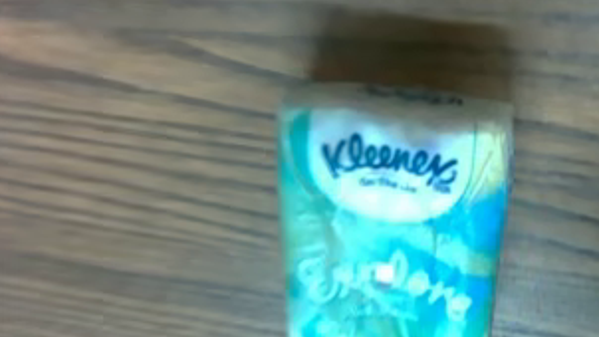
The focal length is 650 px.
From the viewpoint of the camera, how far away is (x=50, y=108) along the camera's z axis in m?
0.194

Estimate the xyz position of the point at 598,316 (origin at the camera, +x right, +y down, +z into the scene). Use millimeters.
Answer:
(85, 42, 169)

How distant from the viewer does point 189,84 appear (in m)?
0.179

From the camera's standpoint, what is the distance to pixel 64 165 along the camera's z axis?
0.657 feet

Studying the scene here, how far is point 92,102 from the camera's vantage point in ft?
0.621

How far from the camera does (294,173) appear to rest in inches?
5.77

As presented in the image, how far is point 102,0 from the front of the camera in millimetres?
177

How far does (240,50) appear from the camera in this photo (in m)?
0.171

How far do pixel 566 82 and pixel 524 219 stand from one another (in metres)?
0.038

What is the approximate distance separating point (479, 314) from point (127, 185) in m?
0.108

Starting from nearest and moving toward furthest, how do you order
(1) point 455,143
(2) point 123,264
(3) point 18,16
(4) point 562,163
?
(1) point 455,143 → (4) point 562,163 → (3) point 18,16 → (2) point 123,264

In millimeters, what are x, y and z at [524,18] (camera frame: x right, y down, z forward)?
(53, -35, 147)

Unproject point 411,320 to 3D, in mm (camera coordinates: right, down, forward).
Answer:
(26, 36, 147)

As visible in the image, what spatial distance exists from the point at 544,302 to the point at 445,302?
1.84 inches

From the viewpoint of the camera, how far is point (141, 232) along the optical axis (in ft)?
0.662

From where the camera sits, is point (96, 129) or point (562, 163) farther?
point (96, 129)

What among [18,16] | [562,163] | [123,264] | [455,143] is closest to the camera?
[455,143]

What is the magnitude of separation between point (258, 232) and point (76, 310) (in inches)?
2.89

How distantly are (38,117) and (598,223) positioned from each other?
0.514 feet

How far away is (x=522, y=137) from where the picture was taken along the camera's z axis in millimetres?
157

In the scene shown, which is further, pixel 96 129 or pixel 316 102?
pixel 96 129

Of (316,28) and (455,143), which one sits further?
(316,28)
